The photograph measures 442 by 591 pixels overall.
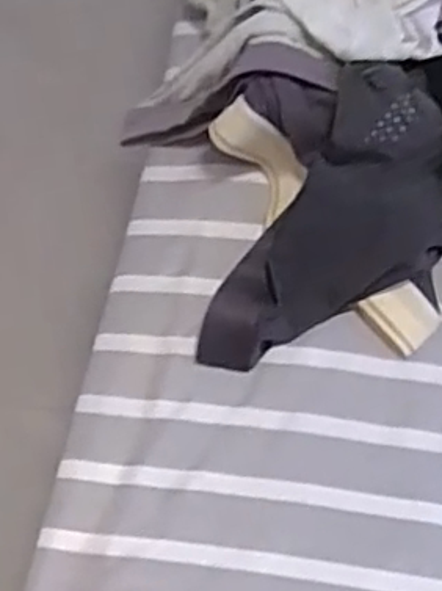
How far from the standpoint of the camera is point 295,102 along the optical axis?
608 millimetres

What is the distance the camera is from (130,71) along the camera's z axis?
113.1 centimetres

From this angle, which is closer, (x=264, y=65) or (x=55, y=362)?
(x=264, y=65)

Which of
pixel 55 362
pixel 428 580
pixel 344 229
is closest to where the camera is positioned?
pixel 428 580

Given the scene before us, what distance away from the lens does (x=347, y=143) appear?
0.59 meters

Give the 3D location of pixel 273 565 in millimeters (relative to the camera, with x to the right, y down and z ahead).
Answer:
(32, 161, 552)

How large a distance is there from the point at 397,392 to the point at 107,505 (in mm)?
196

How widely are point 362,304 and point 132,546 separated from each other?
21.0 cm

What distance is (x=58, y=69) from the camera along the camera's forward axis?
119.5 centimetres

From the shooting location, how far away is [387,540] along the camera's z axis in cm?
55.0

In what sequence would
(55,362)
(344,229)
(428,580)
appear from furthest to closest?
(55,362)
(344,229)
(428,580)

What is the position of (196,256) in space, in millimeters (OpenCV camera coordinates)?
(-16, -27, 636)

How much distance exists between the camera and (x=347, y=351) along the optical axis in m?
0.60

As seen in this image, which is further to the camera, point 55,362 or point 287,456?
point 55,362

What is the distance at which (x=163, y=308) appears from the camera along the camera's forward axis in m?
0.63

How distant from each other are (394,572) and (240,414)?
0.14 metres

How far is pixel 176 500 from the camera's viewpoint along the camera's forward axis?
577 millimetres

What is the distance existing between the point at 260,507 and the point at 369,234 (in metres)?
0.18

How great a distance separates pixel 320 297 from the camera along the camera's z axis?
595 mm

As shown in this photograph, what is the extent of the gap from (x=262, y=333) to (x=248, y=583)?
0.15 metres

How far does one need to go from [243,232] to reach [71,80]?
2.072 feet

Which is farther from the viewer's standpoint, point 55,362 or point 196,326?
point 55,362

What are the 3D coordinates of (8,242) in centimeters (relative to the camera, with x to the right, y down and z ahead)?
(-27.0, -6.8, 120.7)
